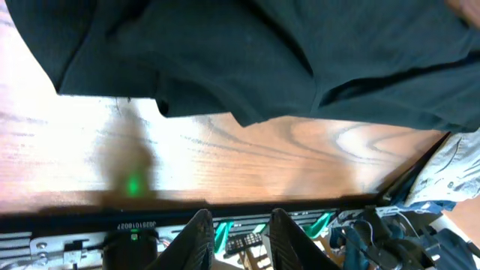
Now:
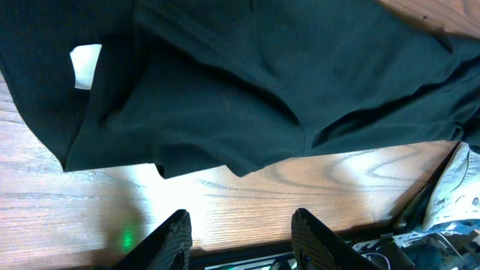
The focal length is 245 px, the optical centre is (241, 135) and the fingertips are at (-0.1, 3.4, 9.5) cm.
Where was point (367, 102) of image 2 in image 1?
[380, 68]
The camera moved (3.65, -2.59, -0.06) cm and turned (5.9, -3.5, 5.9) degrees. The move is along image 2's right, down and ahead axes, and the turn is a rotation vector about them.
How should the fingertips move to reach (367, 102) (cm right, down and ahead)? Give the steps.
Same point in image 1: (380, 68)
Lens distortion: small
Without the rotation = (380, 68) rotated by (-5.9, 3.5, -5.9) degrees = (390, 78)
Shift in y = 78 - 102 = -24 px
Pixels from centre = 78 - 135 = -57 px
Depth = (focal length · move down - pixels from centre · move ahead) / shift = (245 · (-2.59) - (-57) · (-0.06)) / (-24) = (-634.55 - 3.42) / (-24) = -637.97 / (-24) = 26.6 cm
Right of the camera ≈ 13.9 cm
Down from the camera ≈ -3.7 cm
Offset = (right, down, depth) - fingertips = (13.9, -3.7, 26.6) - (-0.1, 3.4, 9.5) = (14.0, -7.1, 17.1) cm
Is that point where the fingertips would close? no
